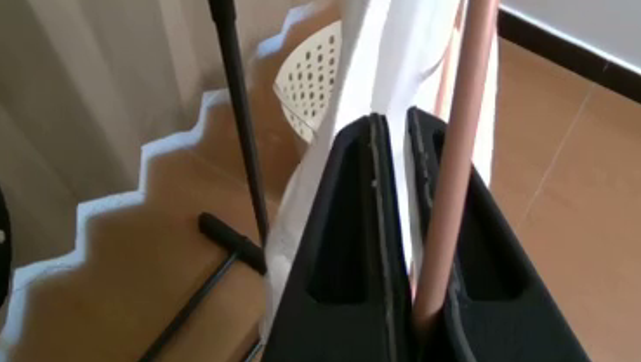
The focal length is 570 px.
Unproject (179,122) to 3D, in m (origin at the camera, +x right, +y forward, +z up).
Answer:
(-0.323, 1.316, 0.136)

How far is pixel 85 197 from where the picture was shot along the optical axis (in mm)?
1199

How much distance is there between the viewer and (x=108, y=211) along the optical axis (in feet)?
4.22

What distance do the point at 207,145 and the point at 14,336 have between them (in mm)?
563

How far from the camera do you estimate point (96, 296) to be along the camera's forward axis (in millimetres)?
1186

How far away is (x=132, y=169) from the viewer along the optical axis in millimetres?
1276

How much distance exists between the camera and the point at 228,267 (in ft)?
3.98

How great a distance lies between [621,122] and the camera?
1394mm

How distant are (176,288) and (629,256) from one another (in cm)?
98.6

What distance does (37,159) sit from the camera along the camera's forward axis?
40.41 inches

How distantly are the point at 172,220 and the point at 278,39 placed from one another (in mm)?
553

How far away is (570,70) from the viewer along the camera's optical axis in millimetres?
1490

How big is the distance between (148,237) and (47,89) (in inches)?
16.22

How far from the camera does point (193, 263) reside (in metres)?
1.22

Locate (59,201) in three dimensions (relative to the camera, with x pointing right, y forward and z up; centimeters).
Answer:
(-51.3, 114.0, -3.9)

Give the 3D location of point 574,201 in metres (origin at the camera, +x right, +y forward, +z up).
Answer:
(0.597, 1.287, -0.047)

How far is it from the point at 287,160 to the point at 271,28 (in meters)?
0.35

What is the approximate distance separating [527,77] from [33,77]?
46.27 inches
